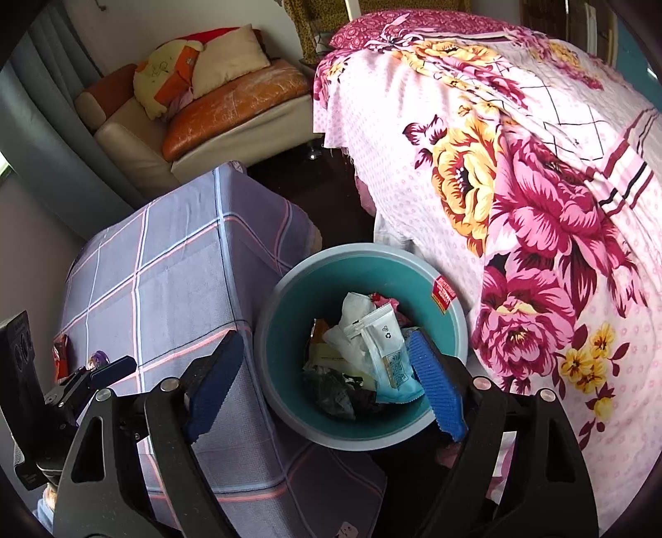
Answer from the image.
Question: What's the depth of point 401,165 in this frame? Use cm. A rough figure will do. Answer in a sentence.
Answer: It's 27 cm away.

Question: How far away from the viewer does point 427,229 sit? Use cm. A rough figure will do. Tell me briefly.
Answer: Around 30 cm.

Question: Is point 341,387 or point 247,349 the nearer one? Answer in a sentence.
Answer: It looks like point 247,349 is nearer.

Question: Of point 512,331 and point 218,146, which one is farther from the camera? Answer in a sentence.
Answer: Point 218,146 is the more distant one.

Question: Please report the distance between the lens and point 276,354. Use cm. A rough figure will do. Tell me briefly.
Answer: About 29 cm from the camera.

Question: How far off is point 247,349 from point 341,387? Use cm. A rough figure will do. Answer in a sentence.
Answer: They're about 15 cm apart.

